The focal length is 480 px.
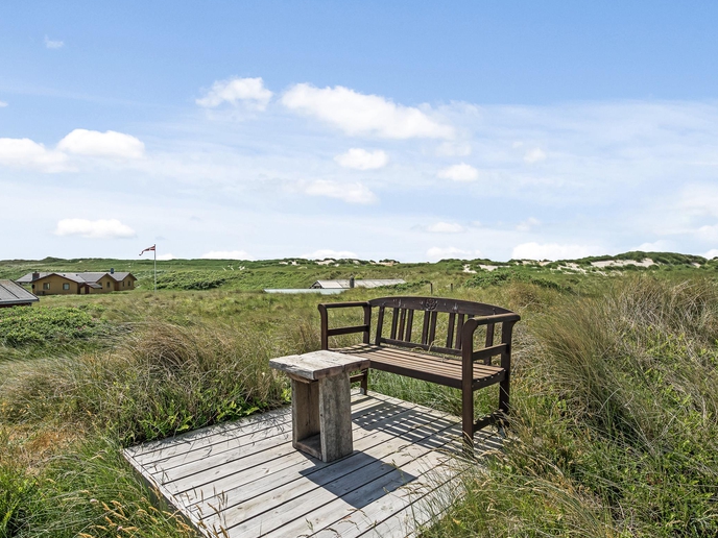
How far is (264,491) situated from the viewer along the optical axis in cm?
321

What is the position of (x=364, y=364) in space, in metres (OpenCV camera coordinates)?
(0.04, 0.78, 3.86)

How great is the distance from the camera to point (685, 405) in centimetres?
337

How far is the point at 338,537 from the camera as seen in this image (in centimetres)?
266

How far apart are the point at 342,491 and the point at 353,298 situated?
14.0 metres

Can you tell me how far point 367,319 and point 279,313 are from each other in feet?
24.5

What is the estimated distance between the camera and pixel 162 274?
59.7 meters

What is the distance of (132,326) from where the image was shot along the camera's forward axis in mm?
6802

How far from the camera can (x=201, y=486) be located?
326 centimetres

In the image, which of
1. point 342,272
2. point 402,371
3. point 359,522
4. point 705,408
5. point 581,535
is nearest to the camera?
point 581,535

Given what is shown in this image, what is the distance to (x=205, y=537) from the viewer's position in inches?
104

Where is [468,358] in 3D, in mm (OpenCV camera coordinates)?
(864, 727, 3883)

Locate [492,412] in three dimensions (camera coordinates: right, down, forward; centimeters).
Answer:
(124, 136, 456)

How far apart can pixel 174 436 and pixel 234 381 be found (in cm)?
90

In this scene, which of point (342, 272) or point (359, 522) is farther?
point (342, 272)

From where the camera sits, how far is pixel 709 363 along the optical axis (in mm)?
4144

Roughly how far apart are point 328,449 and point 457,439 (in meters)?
1.18

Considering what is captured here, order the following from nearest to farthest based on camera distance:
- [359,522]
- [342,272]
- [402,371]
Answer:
[359,522] → [402,371] → [342,272]

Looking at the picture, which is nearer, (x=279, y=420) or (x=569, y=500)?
(x=569, y=500)

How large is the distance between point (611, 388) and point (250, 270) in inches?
1815

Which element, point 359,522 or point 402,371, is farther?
point 402,371

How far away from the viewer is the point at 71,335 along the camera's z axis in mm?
8510

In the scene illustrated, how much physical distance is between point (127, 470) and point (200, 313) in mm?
9606
